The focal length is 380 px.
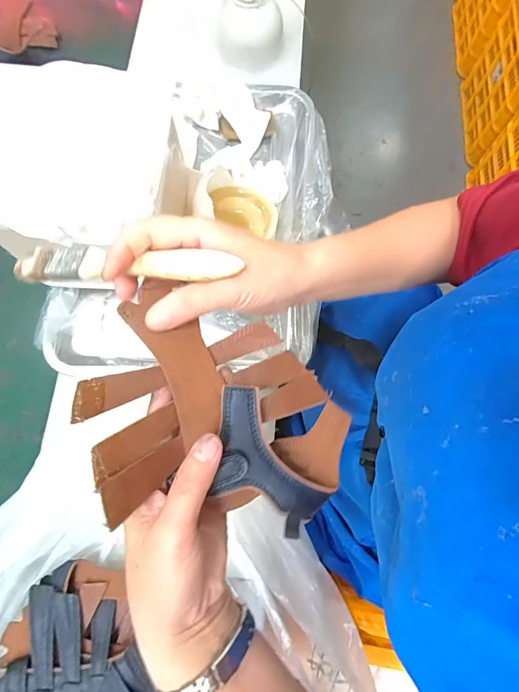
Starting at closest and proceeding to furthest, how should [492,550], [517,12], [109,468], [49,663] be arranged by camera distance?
1. [492,550]
2. [109,468]
3. [49,663]
4. [517,12]

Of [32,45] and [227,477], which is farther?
[32,45]

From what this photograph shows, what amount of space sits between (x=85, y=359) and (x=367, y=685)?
0.393 m

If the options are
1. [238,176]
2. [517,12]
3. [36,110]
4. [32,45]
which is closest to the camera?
[36,110]

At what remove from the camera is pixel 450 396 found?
205 millimetres

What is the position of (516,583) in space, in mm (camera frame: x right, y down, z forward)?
(104, 94, 155)

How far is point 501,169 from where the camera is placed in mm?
1084

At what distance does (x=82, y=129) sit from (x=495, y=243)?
34.5 cm

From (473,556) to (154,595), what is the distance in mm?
152

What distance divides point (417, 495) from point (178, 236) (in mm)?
197

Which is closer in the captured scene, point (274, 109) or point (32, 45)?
point (274, 109)

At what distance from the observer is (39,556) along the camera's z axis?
379 millimetres

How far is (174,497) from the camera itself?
0.662 ft

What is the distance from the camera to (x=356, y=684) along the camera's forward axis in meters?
0.330

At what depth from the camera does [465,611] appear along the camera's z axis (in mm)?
172

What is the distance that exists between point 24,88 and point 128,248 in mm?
205

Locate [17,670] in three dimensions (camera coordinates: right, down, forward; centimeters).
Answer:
(-20.5, 27.4, 36.1)

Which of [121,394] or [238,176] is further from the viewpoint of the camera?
[238,176]

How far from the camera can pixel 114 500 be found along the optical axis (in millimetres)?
202

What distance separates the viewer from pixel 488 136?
1.248m

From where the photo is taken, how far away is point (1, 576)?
365 millimetres

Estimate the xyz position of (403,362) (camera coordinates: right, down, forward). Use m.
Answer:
(0.096, 0.010, 0.248)

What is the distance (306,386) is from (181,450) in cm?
9.3
